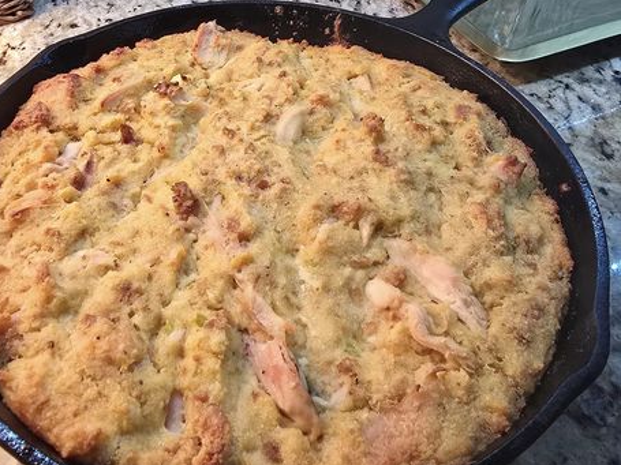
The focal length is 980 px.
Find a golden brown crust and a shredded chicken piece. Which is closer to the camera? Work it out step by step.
Golden brown crust: at (261, 269), depth ≈ 47.3 cm
Shredded chicken piece: at (284, 383), depth ≈ 43.0 cm
Comparison: 43.0 < 47.3
Closer: shredded chicken piece
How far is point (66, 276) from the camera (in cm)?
47.5
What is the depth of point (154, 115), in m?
0.561
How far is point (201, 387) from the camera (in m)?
0.433
